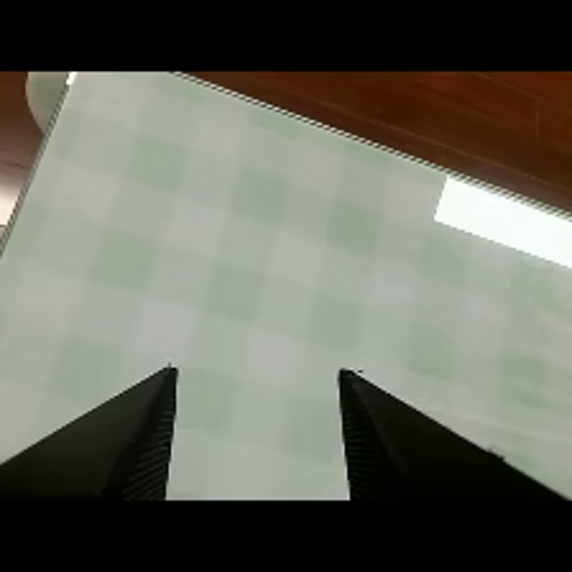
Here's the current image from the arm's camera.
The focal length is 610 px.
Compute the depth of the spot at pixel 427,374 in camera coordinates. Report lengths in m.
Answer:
0.447
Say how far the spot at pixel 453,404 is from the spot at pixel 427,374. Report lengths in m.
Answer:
0.029
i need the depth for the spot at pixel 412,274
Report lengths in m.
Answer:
0.467
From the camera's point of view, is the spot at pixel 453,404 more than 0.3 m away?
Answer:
Yes
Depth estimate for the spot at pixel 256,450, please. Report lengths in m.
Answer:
0.399
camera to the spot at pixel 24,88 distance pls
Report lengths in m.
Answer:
0.431
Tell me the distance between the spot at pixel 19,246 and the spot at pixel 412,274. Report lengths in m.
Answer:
0.280
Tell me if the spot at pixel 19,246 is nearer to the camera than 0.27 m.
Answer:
No
